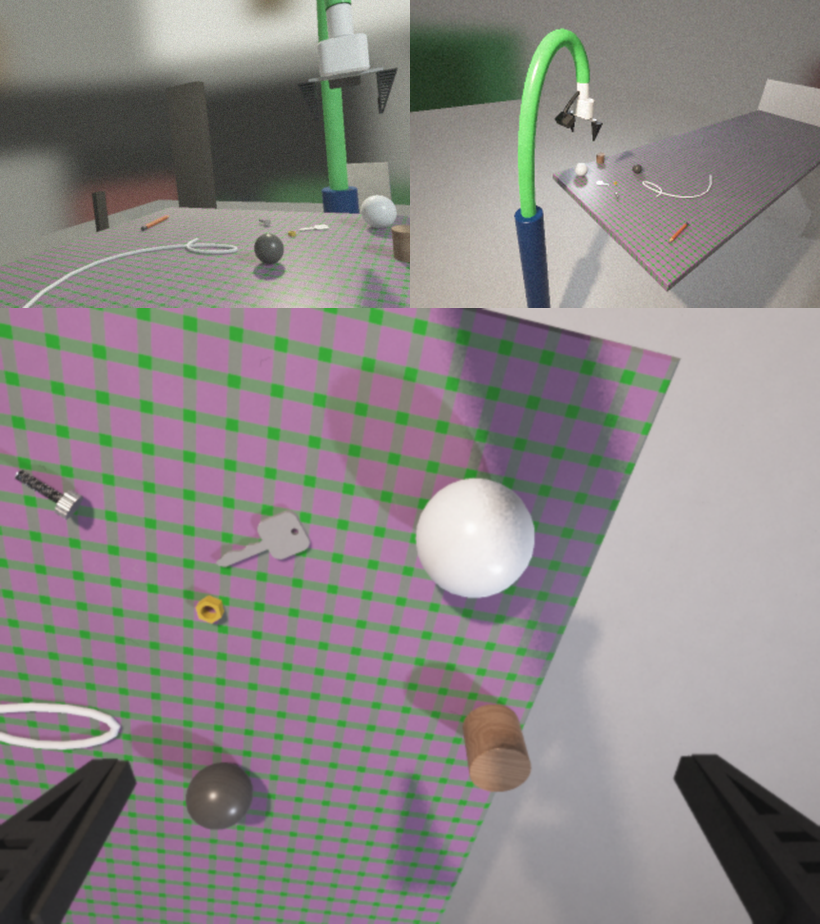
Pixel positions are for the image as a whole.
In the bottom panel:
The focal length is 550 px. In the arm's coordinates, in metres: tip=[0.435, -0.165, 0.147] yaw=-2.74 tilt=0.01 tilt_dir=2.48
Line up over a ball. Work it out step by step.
Ball: at (474, 538)
Where the gripper would land: (402, 465)
Error right in the picture ~ 0.031 m
Error up in the picture ~ -0.016 m
Picture right, in the arm's axes = (cos(yaw), sin(yaw)) = (cos(-2.74), sin(-2.74)) = (-0.920, -0.391)
Picture up, in the arm's axes = (-sin(yaw), cos(yaw)) = (0.391, -0.920)
Move = error right * picture right + error up * picture up = 0.031 * (-0.920, -0.391) + (-0.016) * (0.391, -0.920) = (-0.035, 0.003) m
Goal = tip + move = (0.435, -0.165) + (-0.035, 0.003) = (0.400, -0.162) m
Distance to move = sqrt((-0.035)**2 + 0.003**2) = 0.035 m
Lined up before moving (within 0.02 m)? 0.035 >= 0.02, so no
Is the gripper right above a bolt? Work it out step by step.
Bolt: at (64, 500)
Where the gripper would land: (402, 465)
Error right in the picture ~ -0.165 m
Error up in the picture ~ -0.013 m
Picture right, in the arm's axes = (cos(yaw), sin(yaw)) = (cos(-2.74), sin(-2.74)) = (-0.920, -0.391)
Picture up, in the arm's axes = (-sin(yaw), cos(yaw)) = (0.391, -0.920)
Move = error right * picture right + error up * picture up = -0.165 * (-0.920, -0.391) + (-0.013) * (0.391, -0.920) = (0.147, 0.076) m
Goal = tip + move = (0.435, -0.165) + (0.147, 0.076) = (0.582, -0.089) m
Distance to move = sqrt(0.147**2 + 0.076**2) = 0.165 m
Lined up (within 0.02 m)? 0.165 >= 0.02, so no
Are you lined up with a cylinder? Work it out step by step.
Cylinder: at (496, 748)
Where the gripper would land: (402, 465)
Error right in the picture ~ 0.055 m
Error up in the picture ~ -0.156 m
Picture right, in the arm's axes = (cos(yaw), sin(yaw)) = (cos(-2.74), sin(-2.74)) = (-0.920, -0.391)
Picture up, in the arm's axes = (-sin(yaw), cos(yaw)) = (0.391, -0.920)
Move = error right * picture right + error up * picture up = 0.055 * (-0.920, -0.391) + (-0.156) * (0.391, -0.920) = (-0.112, 0.122) m
Goal = tip + move = (0.435, -0.165) + (-0.112, 0.122) = (0.323, -0.043) m
Distance to move = sqrt((-0.112)**2 + 0.122**2) = 0.166 m
Lined up (within 0.02 m)? 0.166 >= 0.02, so no
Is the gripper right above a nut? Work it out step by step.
Nut: at (207, 613)
Where the gripper would land: (402, 465)
Error right in the picture ~ -0.112 m
Error up in the picture ~ -0.084 m
Picture right, in the arm's axes = (cos(yaw), sin(yaw)) = (cos(-2.74), sin(-2.74)) = (-0.920, -0.391)
Picture up, in the arm's axes = (-sin(yaw), cos(yaw)) = (0.391, -0.920)
Move = error right * picture right + error up * picture up = -0.112 * (-0.920, -0.391) + (-0.084) * (0.391, -0.920) = (0.070, 0.121) m
Goal = tip + move = (0.435, -0.165) + (0.070, 0.121) = (0.505, -0.044) m
Distance to move = sqrt(0.070**2 + 0.121**2) = 0.140 m
Lined up (within 0.02 m)? 0.140 >= 0.02, so no
